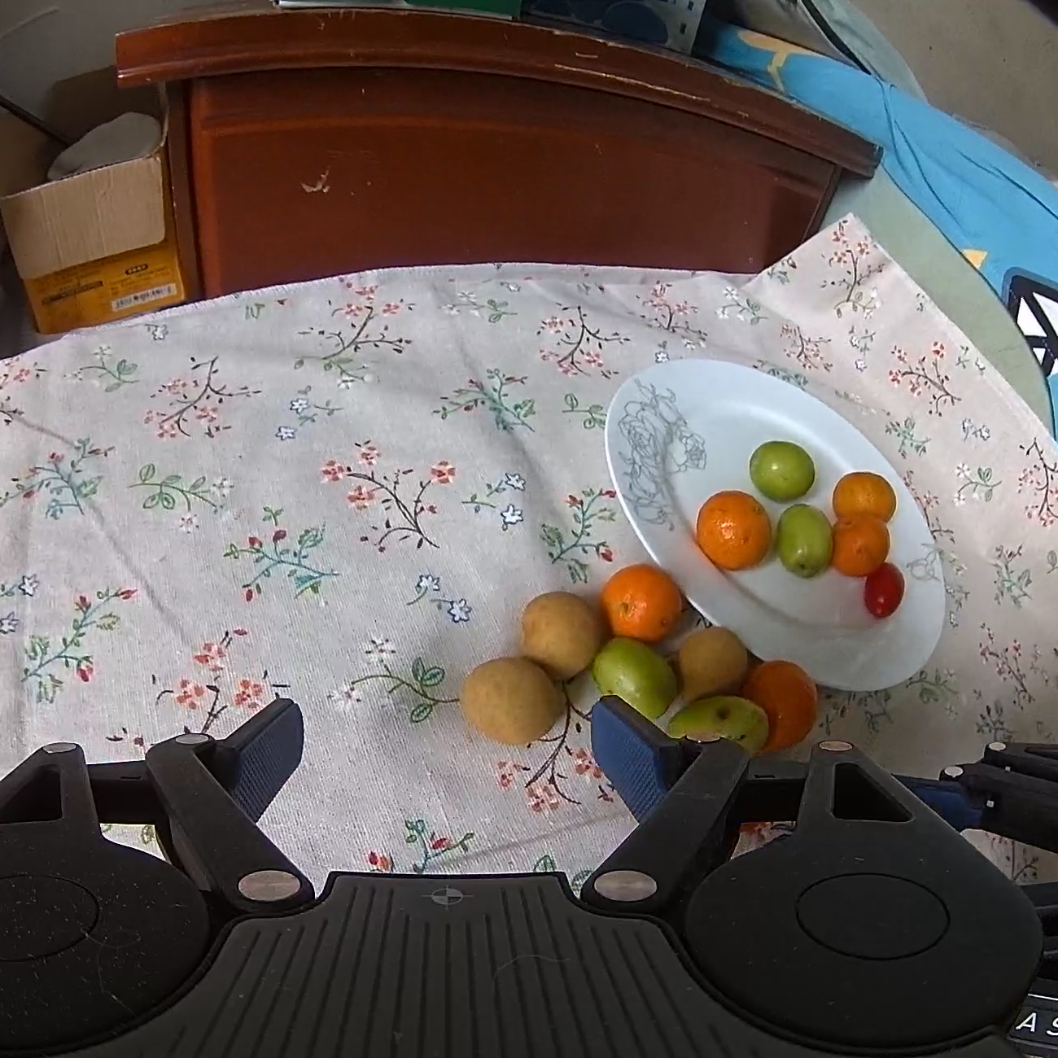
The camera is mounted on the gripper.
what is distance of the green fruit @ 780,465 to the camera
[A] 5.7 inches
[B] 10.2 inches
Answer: [B] 10.2 inches
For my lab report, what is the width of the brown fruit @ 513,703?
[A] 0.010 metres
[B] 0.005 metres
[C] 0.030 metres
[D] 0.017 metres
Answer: [C] 0.030 metres
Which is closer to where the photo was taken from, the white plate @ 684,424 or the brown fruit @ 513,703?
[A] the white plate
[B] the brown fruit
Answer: [B] the brown fruit
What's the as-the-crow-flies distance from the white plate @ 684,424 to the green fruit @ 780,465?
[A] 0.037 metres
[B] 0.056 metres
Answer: [B] 0.056 metres
